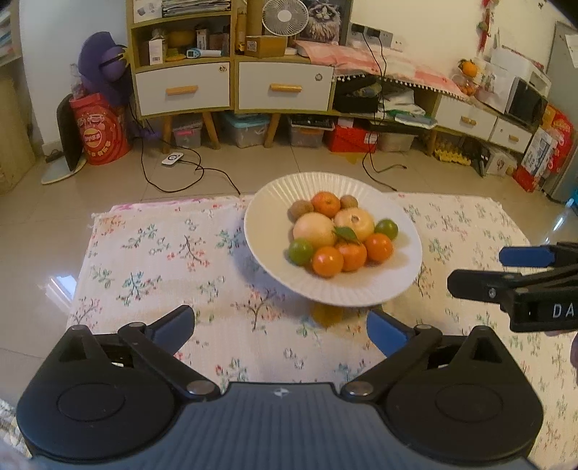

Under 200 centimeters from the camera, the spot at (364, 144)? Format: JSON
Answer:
{"value": true}
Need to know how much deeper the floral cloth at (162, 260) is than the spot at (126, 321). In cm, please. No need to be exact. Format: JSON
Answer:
{"value_cm": 5}
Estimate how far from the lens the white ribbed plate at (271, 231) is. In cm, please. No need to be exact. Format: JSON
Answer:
{"value_cm": 31}
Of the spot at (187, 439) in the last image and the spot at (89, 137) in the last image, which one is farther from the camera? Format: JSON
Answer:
{"value": "spot at (89, 137) in the last image"}
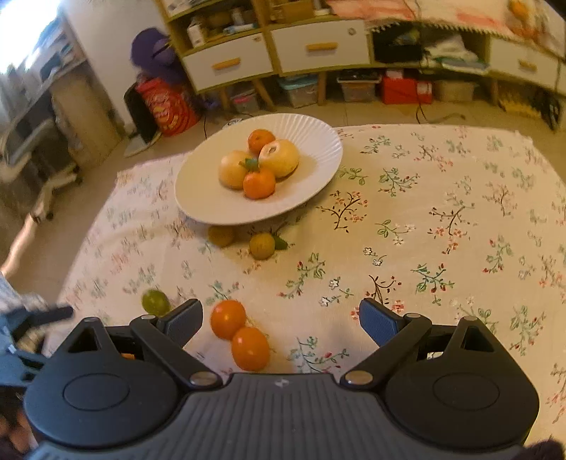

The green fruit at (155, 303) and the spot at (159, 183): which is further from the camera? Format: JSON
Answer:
{"value": "spot at (159, 183)"}
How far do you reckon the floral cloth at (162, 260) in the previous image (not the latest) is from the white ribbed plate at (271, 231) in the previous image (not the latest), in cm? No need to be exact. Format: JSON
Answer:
{"value_cm": 13}
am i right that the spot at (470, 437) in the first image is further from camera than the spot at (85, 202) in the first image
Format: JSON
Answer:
{"value": false}
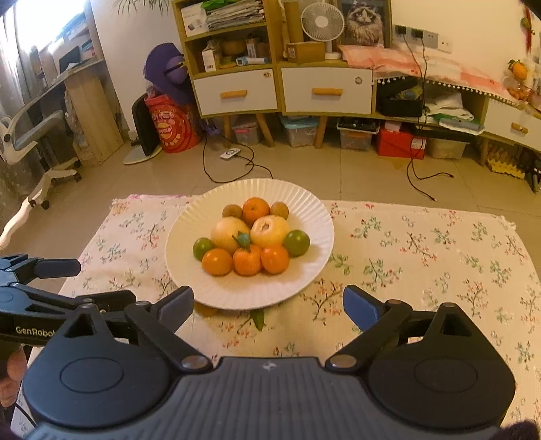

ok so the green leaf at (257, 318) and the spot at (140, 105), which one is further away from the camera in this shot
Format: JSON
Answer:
{"value": "spot at (140, 105)"}
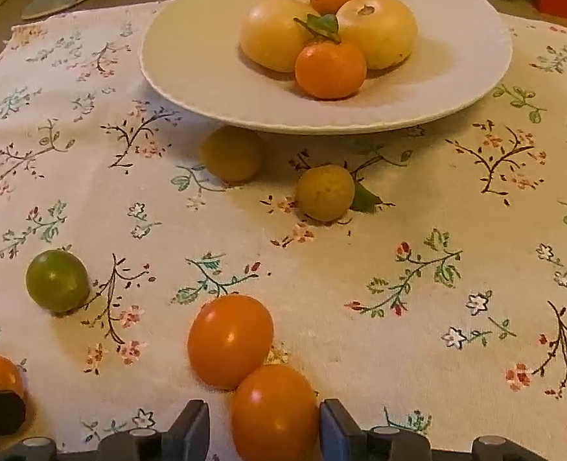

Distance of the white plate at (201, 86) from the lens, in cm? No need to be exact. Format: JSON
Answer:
{"value_cm": 24}
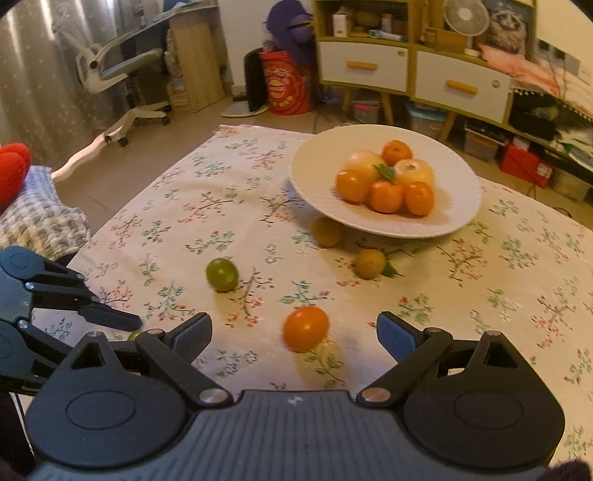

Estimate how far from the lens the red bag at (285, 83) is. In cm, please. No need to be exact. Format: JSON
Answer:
{"value_cm": 114}
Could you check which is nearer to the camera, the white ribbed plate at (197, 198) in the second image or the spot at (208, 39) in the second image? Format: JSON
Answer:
{"value": "white ribbed plate at (197, 198) in the second image"}
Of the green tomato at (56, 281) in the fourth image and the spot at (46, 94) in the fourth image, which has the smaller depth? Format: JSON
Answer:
{"value": "green tomato at (56, 281) in the fourth image"}
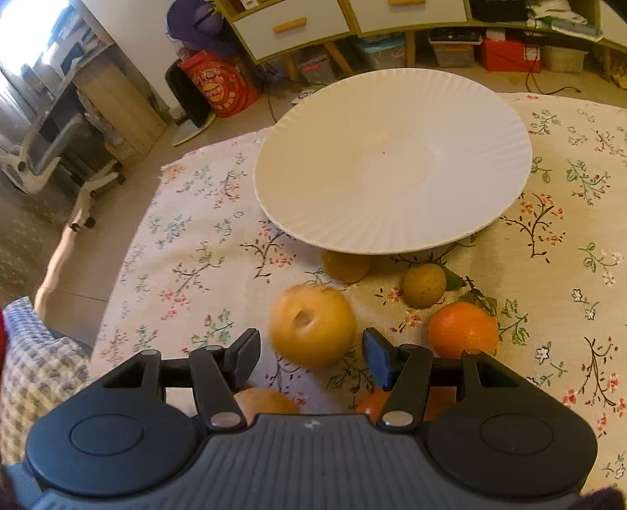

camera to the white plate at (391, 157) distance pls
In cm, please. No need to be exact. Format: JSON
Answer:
{"value_cm": 22}
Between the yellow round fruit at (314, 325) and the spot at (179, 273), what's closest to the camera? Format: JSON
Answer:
{"value": "yellow round fruit at (314, 325)"}
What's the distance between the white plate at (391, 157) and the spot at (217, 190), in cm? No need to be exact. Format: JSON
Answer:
{"value_cm": 18}
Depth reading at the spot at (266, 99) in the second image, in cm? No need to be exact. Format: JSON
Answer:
{"value_cm": 107}
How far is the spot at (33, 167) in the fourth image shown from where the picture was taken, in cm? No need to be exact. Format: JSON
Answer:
{"value_cm": 27}
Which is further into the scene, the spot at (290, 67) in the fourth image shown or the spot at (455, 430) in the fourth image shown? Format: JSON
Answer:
{"value": "spot at (290, 67) in the fourth image shown"}
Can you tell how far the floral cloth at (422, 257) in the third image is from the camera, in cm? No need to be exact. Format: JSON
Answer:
{"value_cm": 28}
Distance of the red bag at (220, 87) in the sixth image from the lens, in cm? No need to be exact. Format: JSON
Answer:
{"value_cm": 102}
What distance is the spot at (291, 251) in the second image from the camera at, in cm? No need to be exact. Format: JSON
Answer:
{"value_cm": 26}
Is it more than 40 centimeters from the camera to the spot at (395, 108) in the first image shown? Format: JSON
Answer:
{"value": true}
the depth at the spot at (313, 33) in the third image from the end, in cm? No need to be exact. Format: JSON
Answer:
{"value_cm": 24}
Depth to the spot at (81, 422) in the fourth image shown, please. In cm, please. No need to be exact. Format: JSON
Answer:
{"value_cm": 17}
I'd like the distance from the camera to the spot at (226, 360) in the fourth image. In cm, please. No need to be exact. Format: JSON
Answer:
{"value_cm": 16}
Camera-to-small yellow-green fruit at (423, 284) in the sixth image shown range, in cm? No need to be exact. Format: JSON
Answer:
{"value_cm": 15}
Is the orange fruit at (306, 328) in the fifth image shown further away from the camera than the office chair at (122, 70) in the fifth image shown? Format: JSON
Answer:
{"value": false}
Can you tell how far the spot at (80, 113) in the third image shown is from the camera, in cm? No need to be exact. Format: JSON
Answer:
{"value_cm": 116}
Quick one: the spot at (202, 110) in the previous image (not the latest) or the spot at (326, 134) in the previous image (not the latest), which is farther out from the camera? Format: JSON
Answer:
{"value": "spot at (202, 110) in the previous image (not the latest)"}
